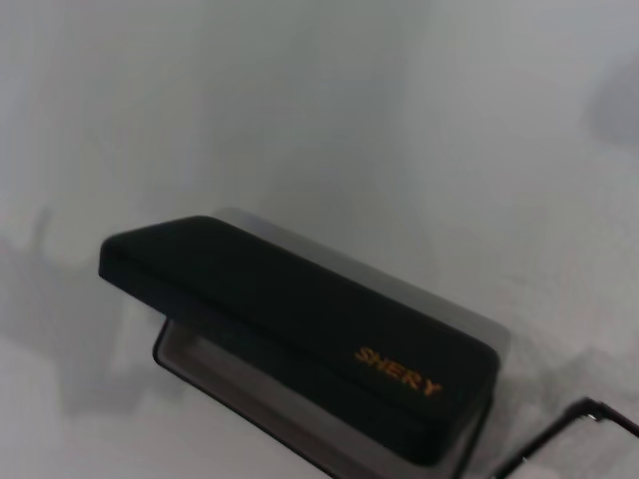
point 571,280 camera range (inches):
9.8
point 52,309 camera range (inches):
15.2
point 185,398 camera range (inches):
13.1
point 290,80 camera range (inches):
12.6
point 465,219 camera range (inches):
10.7
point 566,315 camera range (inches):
9.8
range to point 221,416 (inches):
12.6
